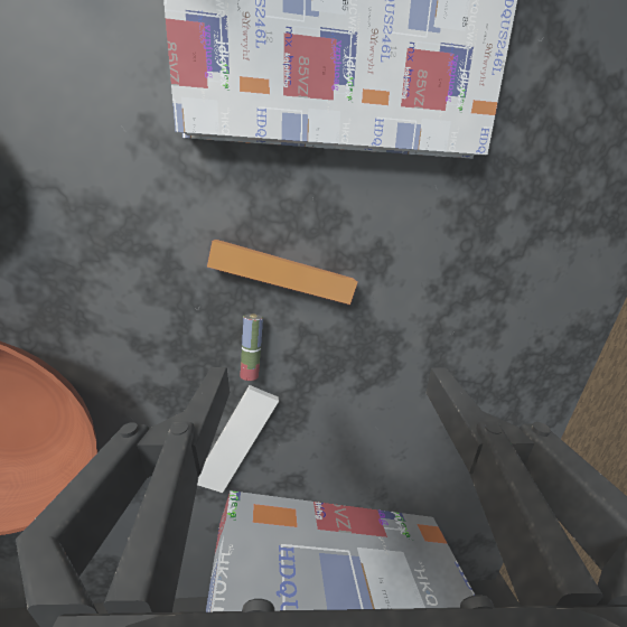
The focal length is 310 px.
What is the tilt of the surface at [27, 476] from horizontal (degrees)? 39
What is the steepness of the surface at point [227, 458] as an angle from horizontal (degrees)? 0
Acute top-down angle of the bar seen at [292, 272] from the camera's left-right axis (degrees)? 17
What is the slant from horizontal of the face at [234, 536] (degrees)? 90
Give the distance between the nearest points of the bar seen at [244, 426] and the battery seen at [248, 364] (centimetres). 1.2
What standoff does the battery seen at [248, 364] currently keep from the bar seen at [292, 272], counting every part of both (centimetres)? 2.7
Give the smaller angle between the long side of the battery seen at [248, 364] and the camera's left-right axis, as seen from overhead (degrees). 83
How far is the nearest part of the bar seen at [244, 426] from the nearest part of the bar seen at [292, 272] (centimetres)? 9.0
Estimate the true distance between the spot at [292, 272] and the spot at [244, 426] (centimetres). 13.8
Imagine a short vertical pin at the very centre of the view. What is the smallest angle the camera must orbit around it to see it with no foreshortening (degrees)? 70
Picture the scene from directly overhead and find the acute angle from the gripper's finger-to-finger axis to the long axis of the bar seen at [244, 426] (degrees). 60
